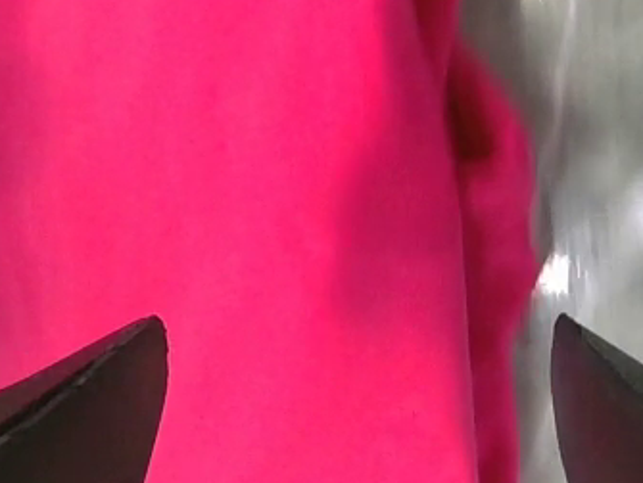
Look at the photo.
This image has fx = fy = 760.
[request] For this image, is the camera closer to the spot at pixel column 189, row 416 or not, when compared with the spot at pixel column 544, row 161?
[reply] no
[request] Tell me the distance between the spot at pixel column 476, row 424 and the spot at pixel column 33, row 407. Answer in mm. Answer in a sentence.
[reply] In the real scene, the spot at pixel column 476, row 424 and the spot at pixel column 33, row 407 are separated by 131mm, point to point.
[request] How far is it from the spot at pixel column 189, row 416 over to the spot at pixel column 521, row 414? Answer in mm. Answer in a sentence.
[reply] The direct distance between the spot at pixel column 189, row 416 and the spot at pixel column 521, row 414 works out to 99mm.
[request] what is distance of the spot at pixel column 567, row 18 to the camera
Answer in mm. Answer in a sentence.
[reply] In this image, the depth of the spot at pixel column 567, row 18 is roughly 174mm.
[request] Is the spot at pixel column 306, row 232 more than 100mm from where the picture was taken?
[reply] yes
